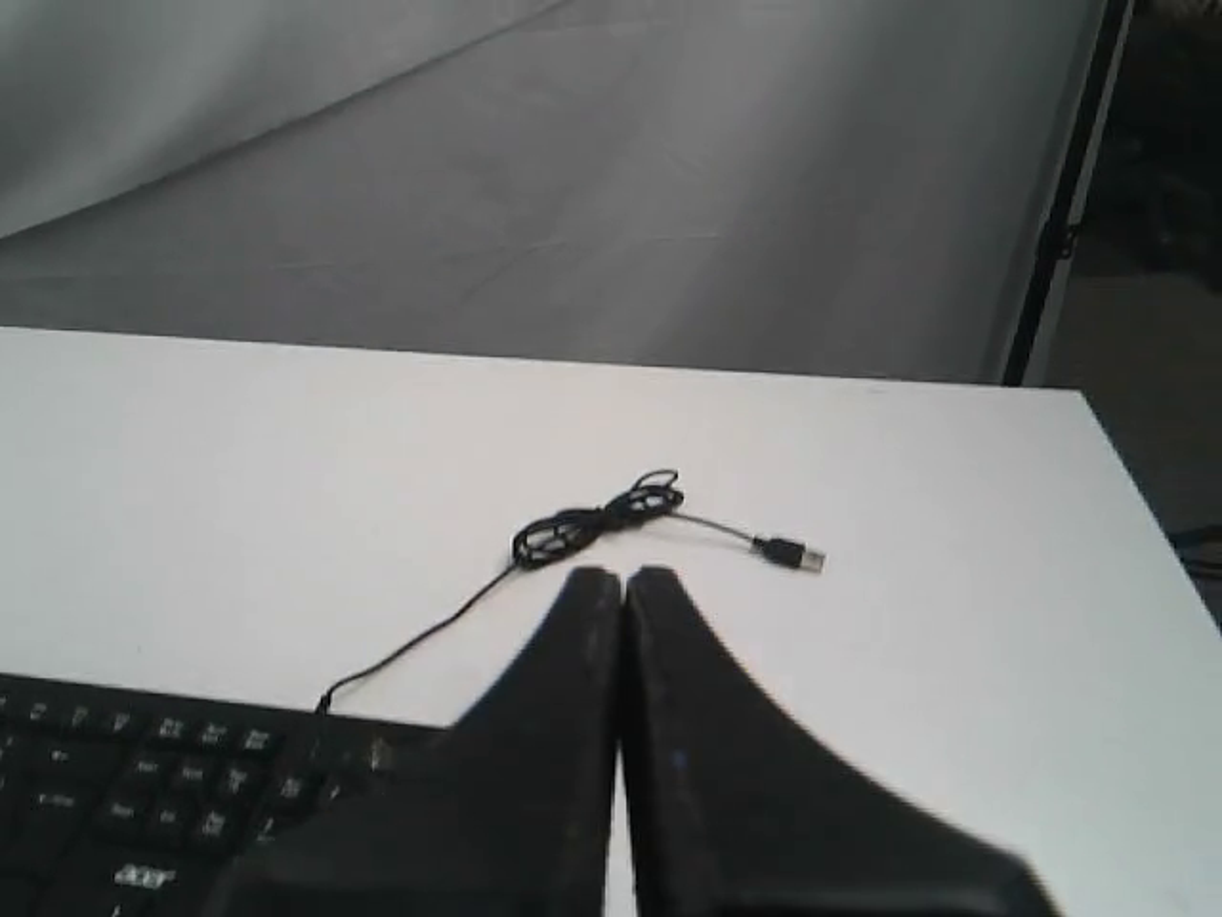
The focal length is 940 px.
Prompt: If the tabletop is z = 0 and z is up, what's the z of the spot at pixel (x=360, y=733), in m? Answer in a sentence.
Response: It's 0.018 metres up.

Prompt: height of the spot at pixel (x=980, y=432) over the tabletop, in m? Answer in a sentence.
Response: Its height is 0.000 metres.

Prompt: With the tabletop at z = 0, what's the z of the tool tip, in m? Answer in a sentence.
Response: The drop is 0.270 metres.

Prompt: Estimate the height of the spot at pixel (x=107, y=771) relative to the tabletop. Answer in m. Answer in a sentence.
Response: It's 0.020 metres up.

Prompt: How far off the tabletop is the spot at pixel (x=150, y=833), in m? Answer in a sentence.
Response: It's 0.019 metres up.

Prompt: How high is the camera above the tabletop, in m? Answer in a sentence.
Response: It's 0.366 metres up.

